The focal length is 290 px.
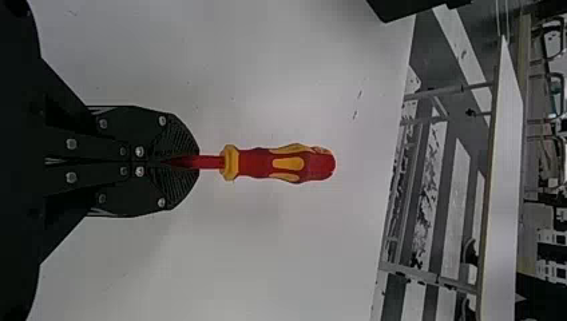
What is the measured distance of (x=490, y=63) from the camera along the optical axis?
14.300ft

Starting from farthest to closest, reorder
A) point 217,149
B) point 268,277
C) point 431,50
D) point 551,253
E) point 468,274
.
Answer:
point 551,253, point 468,274, point 431,50, point 268,277, point 217,149

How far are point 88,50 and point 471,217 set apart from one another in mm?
4082

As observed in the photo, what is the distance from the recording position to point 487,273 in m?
0.99

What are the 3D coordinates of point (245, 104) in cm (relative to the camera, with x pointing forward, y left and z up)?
(29.8, 4.4, 5.6)

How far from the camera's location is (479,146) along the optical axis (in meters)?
3.78

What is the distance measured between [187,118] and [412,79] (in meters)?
2.55

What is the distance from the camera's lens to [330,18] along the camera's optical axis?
1.314ft

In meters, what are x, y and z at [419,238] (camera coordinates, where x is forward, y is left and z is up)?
(2.409, -1.093, -0.663)

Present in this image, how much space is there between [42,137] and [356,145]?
380 millimetres

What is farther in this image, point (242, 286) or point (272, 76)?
point (272, 76)

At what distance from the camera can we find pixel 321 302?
0.37m

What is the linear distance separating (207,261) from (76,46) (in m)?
0.20

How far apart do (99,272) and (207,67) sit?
0.19m

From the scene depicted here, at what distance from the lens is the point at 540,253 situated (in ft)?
22.48

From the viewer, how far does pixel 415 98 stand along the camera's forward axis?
1667mm

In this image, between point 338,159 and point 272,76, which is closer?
point 272,76

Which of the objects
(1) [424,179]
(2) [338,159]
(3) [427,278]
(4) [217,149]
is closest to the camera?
(4) [217,149]

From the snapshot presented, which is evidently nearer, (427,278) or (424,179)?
(427,278)

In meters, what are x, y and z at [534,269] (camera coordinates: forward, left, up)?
(6.010, -5.136, -2.303)

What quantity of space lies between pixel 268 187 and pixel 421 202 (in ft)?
8.10

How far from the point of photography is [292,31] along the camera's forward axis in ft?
1.14

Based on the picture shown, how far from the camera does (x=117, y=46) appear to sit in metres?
0.22
